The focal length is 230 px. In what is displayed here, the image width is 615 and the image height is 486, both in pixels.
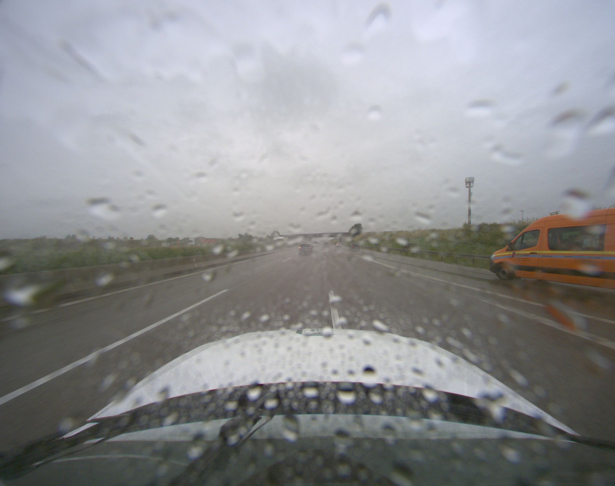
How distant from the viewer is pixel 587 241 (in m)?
7.59

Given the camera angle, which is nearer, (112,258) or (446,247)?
(112,258)

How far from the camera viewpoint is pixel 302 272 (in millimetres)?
11661

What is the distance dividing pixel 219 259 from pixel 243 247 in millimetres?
6622

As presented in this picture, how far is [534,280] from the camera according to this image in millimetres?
8292

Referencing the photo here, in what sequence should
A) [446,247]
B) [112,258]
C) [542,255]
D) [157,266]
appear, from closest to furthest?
[542,255] → [112,258] → [157,266] → [446,247]

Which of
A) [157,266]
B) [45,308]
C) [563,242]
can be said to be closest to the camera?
[45,308]

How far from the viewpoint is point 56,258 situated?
748 centimetres

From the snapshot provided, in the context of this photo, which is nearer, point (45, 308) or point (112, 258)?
point (45, 308)

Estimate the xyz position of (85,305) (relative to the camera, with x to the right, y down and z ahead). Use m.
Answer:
(-5.95, 1.65, 6.04)

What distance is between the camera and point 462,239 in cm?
2515

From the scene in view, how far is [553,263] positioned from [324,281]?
7.84m

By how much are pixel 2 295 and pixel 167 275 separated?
5.88 m

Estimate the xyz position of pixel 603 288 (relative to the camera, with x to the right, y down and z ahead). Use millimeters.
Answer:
(8214, 1310, 6468)

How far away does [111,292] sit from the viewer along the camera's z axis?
7479mm

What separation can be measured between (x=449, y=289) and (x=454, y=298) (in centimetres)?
129

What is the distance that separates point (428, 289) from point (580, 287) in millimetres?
4760

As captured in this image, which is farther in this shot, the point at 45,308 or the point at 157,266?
the point at 157,266

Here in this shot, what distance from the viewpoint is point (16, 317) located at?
5.09m

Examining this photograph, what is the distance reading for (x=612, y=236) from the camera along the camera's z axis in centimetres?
650

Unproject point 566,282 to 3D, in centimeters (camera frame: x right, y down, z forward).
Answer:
(816, 130, 738)

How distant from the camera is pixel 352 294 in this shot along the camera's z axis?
22.0ft

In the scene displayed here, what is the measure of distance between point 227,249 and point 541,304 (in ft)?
66.9
